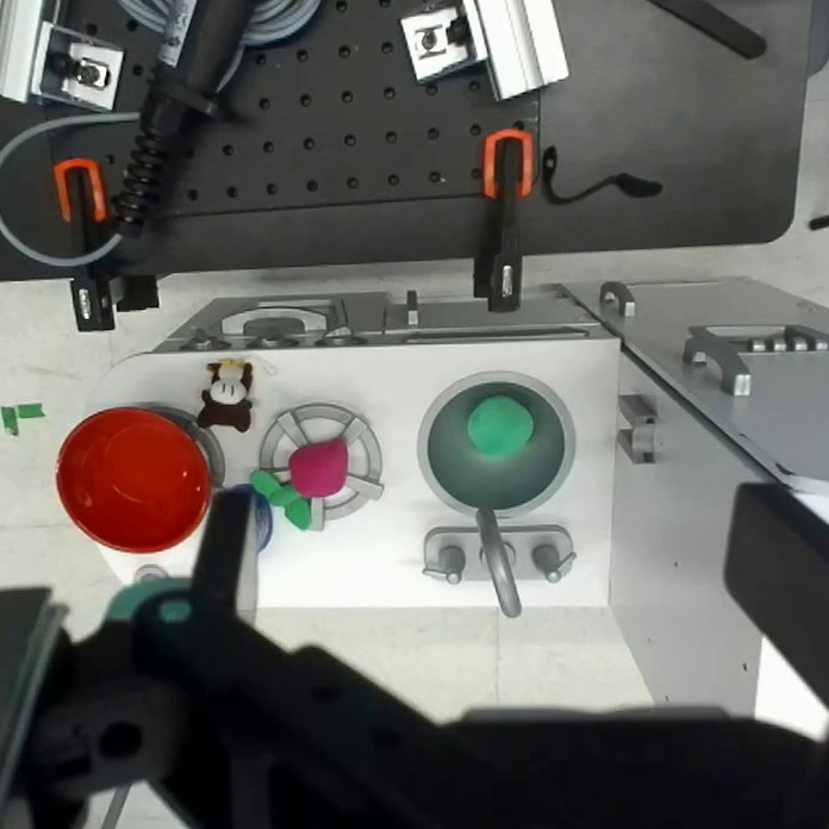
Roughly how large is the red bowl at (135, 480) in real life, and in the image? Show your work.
True size ~ 15.7 cm
Edges: (56, 481), (210, 481)
Apparent size = 210 - 56 = 154 px
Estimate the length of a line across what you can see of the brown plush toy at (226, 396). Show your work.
True size ~ 6.8 cm
Edges: (223, 425), (230, 360)
Apparent size = sqrt((230 - 223)**2 + (425 - 360)**2) = 65 px
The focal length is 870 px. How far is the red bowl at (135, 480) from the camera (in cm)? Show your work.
Depth = focal length * true size / apparent size = 870 * 15.7 / 154 = 88.7 cm
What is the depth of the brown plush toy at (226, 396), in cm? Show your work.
Depth = focal length * true size / apparent size = 870 * 6.8 / 65 = 91.0 cm
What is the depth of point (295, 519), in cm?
93.5
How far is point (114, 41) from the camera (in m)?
0.651
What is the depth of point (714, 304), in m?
0.957
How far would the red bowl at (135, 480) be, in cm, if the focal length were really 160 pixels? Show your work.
Depth = focal length * true size / apparent size = 160 * 15.7 / 154 = 16.3 cm
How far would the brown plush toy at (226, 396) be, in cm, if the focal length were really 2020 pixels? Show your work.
Depth = focal length * true size / apparent size = 2020 * 6.8 / 65 = 211.3 cm
